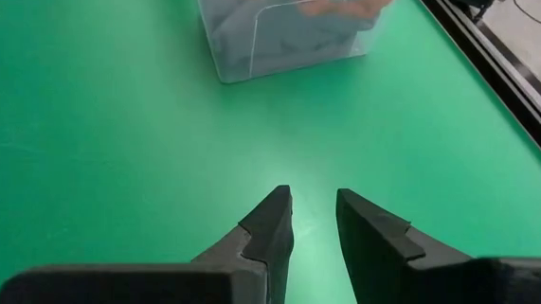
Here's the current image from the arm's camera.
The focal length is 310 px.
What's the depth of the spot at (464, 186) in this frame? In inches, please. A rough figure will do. 13
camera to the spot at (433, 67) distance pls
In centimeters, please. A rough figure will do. 43
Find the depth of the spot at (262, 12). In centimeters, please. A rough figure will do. 31
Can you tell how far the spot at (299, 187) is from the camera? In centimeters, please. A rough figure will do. 33
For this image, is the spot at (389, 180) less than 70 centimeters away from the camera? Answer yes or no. Yes.
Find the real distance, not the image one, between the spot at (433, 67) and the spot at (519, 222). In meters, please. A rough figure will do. 0.23
